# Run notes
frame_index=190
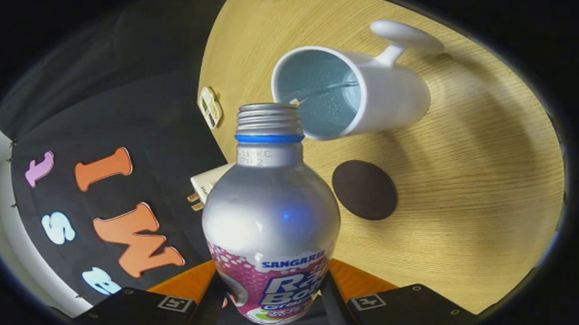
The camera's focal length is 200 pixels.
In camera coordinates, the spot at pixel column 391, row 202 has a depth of 177mm.
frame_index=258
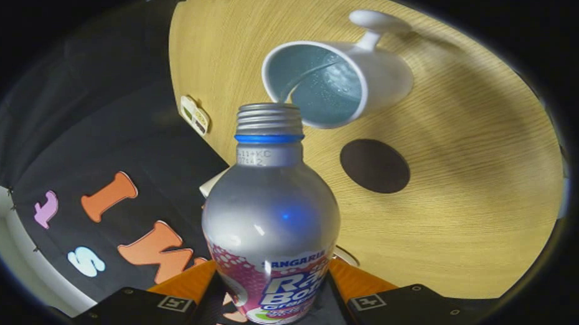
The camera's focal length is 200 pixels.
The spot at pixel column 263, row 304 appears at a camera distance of 85mm.
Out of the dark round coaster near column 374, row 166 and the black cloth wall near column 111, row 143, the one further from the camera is the black cloth wall.
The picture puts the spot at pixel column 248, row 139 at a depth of 82mm.
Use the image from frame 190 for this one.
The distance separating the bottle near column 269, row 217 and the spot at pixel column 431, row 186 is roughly 146mm.
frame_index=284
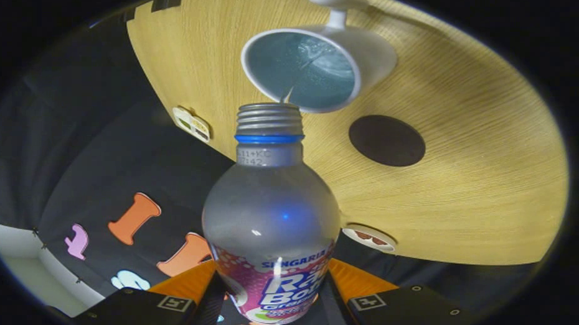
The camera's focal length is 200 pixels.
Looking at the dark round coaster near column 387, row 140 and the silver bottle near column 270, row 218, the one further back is the dark round coaster.
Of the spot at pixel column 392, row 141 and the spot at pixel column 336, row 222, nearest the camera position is the spot at pixel column 336, row 222.
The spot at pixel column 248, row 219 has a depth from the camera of 74mm.
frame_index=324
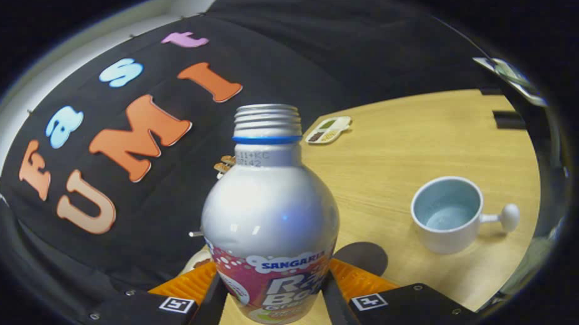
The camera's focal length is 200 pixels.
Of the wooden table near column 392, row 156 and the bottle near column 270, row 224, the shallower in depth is the bottle.
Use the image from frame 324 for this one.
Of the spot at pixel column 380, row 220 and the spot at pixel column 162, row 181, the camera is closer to the spot at pixel column 380, row 220.
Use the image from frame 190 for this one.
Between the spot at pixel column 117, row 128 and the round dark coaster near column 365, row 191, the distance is 710mm.
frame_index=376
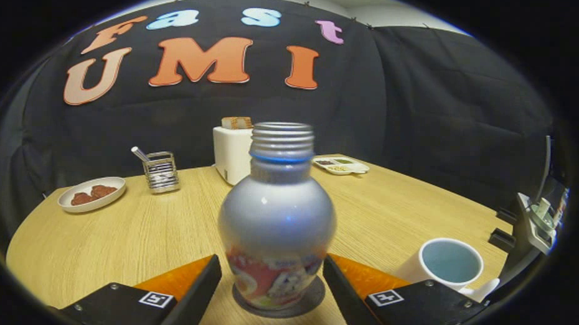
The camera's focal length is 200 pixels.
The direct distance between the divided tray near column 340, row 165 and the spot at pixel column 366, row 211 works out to 250mm.
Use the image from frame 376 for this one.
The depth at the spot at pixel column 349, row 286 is 88mm.
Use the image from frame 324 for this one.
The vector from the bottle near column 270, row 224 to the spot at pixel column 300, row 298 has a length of 64mm.
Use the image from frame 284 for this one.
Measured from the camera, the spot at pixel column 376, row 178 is 271mm away.
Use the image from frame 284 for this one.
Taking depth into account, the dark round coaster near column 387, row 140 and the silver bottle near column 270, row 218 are 183mm apart.
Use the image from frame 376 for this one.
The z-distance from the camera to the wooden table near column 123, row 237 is 199mm.
